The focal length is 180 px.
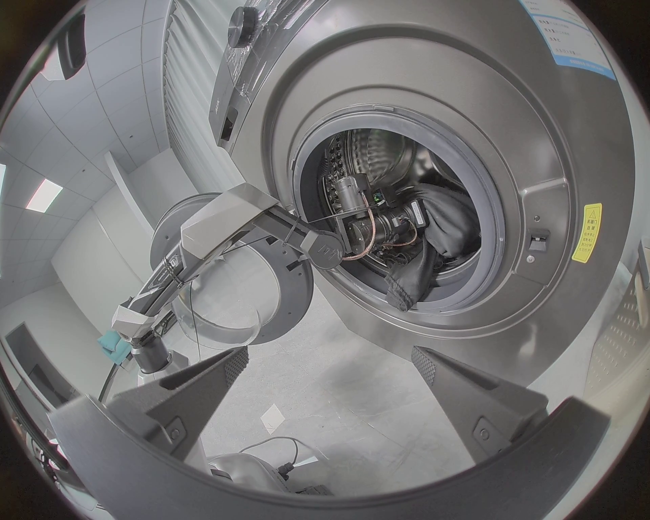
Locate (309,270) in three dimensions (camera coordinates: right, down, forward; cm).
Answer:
(-3.8, 2.6, 40.6)

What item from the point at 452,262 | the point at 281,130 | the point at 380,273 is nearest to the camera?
the point at 281,130

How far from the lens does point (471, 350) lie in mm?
236

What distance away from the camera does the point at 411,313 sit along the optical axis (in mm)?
304

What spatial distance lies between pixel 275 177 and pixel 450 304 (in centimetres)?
36.8

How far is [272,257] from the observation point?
37.7 cm

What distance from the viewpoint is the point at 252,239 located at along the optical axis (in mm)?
357

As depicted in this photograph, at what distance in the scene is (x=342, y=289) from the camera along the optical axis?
1.454 feet

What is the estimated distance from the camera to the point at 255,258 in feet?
1.23

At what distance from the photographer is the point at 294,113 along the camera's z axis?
180 mm

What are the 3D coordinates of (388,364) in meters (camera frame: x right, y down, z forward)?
(0.206, 0.346, 0.508)

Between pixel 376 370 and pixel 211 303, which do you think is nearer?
pixel 211 303

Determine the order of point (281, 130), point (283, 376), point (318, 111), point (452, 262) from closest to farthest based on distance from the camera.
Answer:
point (318, 111) < point (281, 130) < point (452, 262) < point (283, 376)

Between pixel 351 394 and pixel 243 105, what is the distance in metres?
0.76

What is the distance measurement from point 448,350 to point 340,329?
0.50 meters

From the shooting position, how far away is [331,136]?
0.17m

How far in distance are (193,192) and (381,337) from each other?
11.763 feet

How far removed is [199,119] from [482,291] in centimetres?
213.8

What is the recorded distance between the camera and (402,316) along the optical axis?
1.086ft

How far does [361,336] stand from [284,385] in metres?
0.38

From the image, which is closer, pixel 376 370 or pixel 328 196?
pixel 328 196

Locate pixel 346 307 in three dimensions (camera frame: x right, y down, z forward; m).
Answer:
(0.062, 0.140, 0.506)
